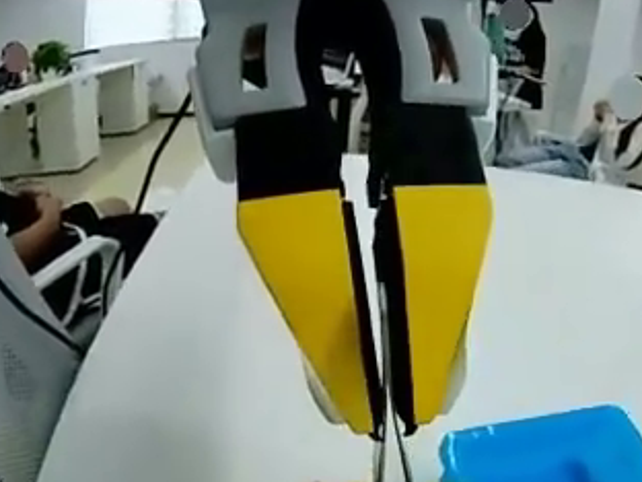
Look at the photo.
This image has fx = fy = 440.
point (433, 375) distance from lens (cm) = 7
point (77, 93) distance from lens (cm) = 284
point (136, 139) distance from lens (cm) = 382
